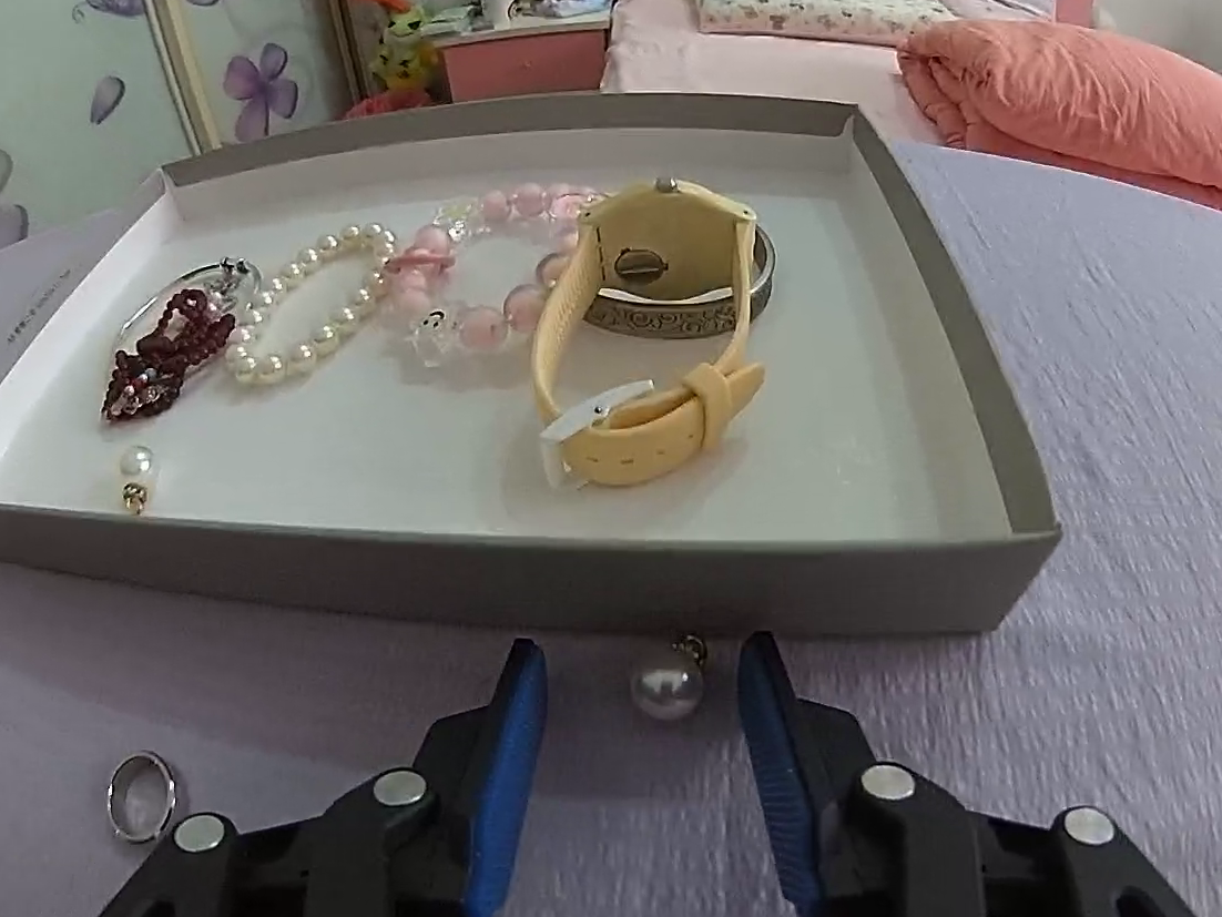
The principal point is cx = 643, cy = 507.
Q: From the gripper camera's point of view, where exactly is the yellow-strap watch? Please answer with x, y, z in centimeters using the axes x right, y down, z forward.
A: 0.8, -6.5, 17.2
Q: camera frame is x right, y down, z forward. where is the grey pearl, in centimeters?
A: 0.4, 3.5, 11.9
